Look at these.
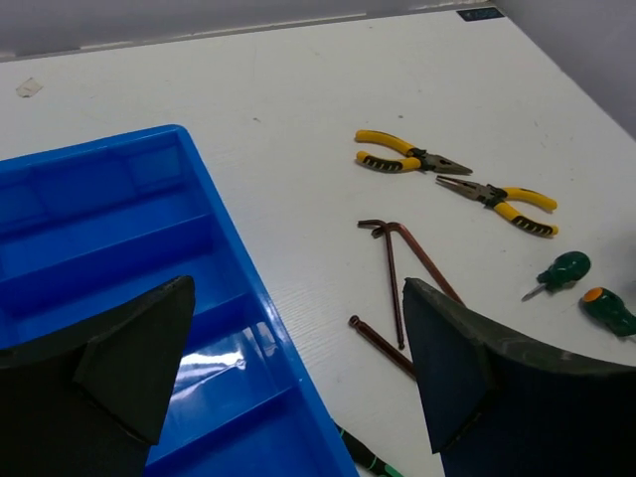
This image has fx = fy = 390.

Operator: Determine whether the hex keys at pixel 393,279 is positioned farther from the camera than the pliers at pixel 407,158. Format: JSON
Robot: {"value": false}
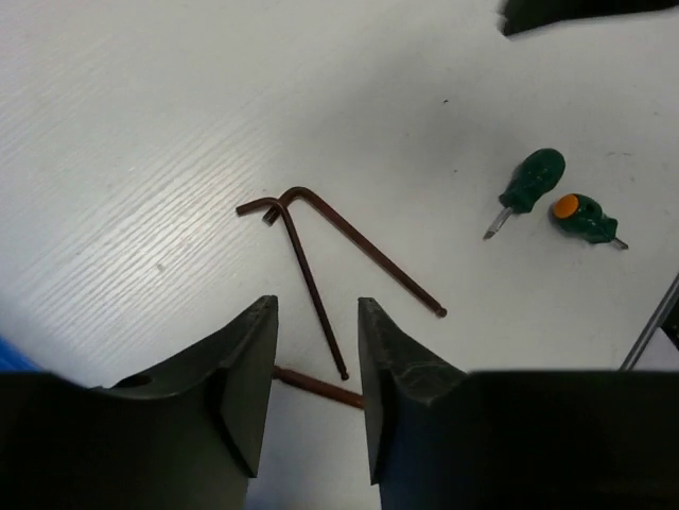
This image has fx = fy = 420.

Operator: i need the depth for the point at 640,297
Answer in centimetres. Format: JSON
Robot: {"value_cm": 40.9}
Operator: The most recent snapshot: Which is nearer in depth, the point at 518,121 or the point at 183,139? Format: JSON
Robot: {"value": "point at 183,139"}
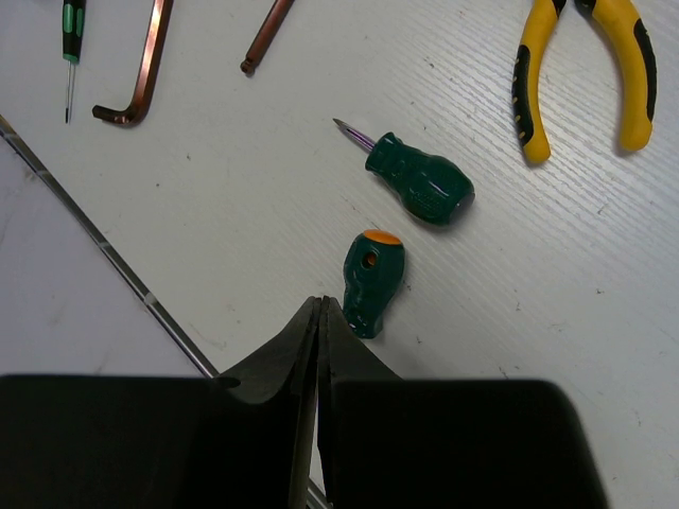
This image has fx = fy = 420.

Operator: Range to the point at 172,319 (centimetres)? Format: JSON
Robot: {"value_cm": 31.3}
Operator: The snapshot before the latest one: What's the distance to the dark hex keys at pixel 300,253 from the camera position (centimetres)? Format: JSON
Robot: {"value_cm": 30.2}
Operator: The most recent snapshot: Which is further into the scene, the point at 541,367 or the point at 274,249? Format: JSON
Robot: {"value": "point at 274,249"}
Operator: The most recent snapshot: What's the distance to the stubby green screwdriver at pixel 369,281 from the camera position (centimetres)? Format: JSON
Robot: {"value_cm": 22.3}
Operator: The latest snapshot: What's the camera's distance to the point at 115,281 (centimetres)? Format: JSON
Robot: {"value_cm": 33.0}
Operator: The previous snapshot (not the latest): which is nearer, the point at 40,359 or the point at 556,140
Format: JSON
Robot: {"value": "point at 40,359"}
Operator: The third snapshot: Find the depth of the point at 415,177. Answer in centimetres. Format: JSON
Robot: {"value_cm": 21.4}
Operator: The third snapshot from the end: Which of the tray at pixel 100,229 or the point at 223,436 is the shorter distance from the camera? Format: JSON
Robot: {"value": "point at 223,436"}
